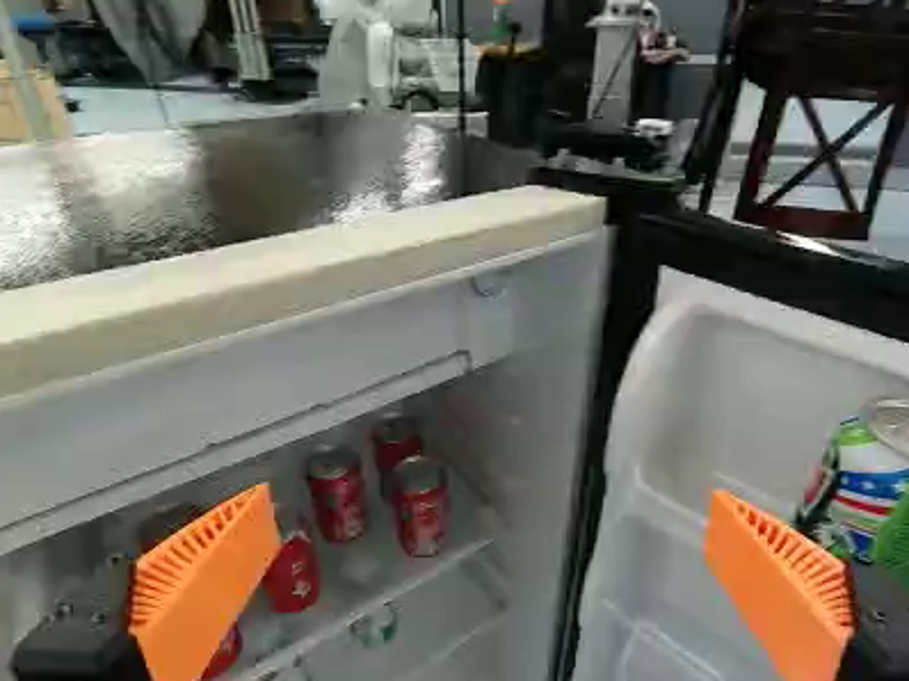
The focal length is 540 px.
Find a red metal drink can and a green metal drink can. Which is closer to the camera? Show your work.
Red metal drink can: at (334, 481), depth ≈ 56.1 cm
Green metal drink can: at (898, 487), depth ≈ 24.6 cm
Comparison: 24.6 < 56.1
Closer to the camera: green metal drink can
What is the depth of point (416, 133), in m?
0.50
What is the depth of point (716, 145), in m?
2.32
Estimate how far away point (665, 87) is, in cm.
271.4
